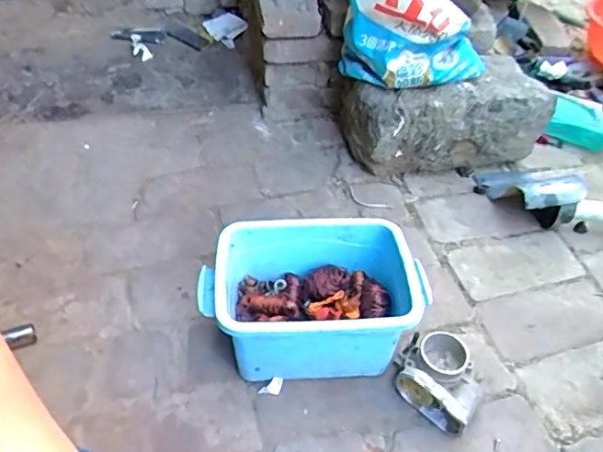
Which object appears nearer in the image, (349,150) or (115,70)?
(349,150)

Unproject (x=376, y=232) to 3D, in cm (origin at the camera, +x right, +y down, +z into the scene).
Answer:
(10.8, 1.0, 77.2)

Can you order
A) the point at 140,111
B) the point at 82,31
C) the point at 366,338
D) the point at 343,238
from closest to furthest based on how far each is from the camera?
the point at 366,338
the point at 343,238
the point at 140,111
the point at 82,31

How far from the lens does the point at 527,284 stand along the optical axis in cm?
89.4

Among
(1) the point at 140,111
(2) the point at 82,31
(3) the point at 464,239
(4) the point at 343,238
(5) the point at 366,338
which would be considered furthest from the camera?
(2) the point at 82,31

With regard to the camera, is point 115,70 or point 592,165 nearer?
point 592,165

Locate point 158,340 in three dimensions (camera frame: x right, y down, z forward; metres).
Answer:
(-0.218, 0.174, 0.815)

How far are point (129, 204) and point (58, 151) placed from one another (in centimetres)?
23.0

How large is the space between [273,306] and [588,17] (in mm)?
1063

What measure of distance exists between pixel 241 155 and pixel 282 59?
0.693 ft

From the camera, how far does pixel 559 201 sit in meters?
0.92

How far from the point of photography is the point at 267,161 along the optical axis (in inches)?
43.04

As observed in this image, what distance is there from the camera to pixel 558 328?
0.84 metres

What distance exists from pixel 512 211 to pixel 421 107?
263mm

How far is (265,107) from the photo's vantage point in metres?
1.19

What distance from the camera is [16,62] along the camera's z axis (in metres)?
1.30

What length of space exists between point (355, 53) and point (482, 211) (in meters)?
0.38

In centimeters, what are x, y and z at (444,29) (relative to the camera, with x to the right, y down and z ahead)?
(23.2, -31.8, 86.8)

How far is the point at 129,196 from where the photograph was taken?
1.03 m

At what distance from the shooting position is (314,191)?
1.04m

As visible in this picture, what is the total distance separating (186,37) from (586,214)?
102.0 cm

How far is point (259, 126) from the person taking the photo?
1.18 meters

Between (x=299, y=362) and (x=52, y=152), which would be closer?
(x=299, y=362)
